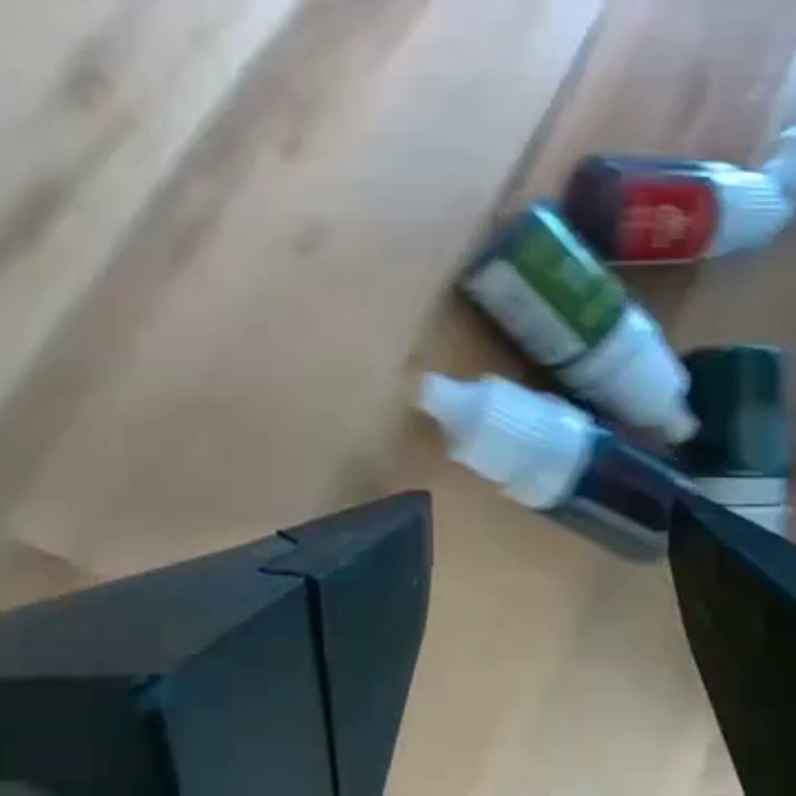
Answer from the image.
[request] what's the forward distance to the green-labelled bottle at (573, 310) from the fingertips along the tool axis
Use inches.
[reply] 0.6 inches.
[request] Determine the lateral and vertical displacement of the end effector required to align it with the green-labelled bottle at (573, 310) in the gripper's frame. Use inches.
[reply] Right by 0.1 inches and up by 1.1 inches.
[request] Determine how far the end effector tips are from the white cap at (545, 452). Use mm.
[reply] Roughly 10 millimetres.
